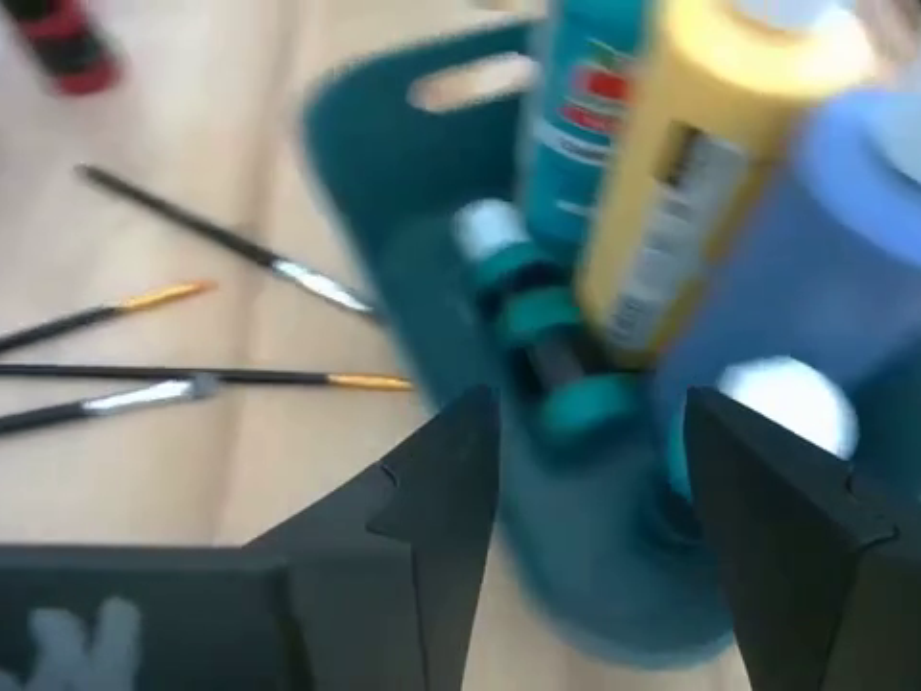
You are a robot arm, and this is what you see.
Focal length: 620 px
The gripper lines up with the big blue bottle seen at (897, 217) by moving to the right.
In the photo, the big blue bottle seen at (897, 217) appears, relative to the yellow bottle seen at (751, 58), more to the right.
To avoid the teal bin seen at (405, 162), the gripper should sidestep right.
